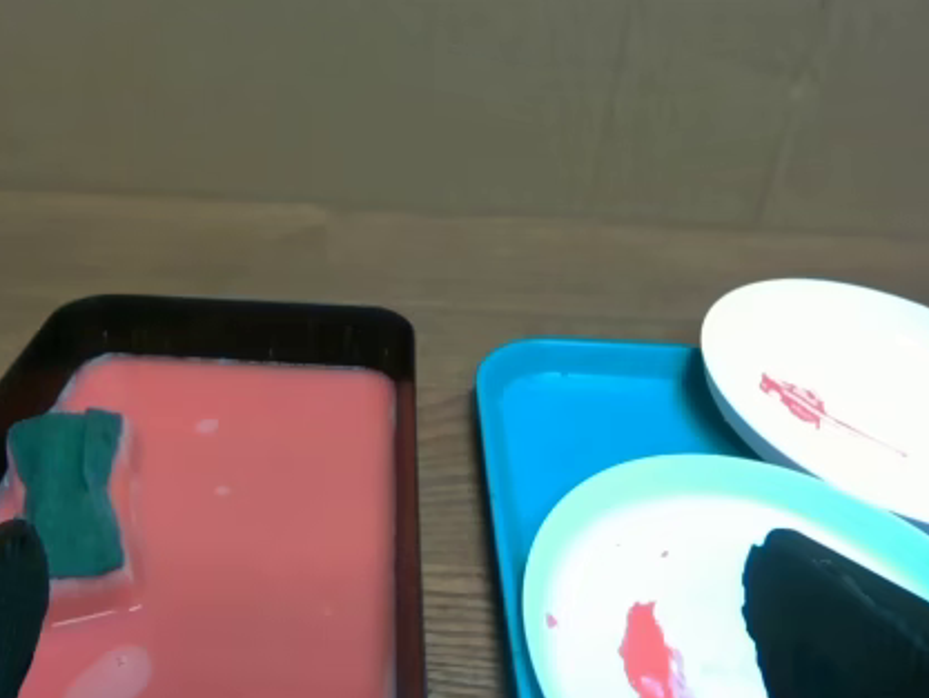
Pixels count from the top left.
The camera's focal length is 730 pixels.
**To centre the top plate at (x=874, y=395) in the next shot, should the wrist yaw left or right?**
right

**After giving the photo a quarter turn to the right, is the gripper below or above the dark green sponge?**
below

**For the dark green sponge to switch to the other side of the gripper, must it move left or right in the camera's view?**
right

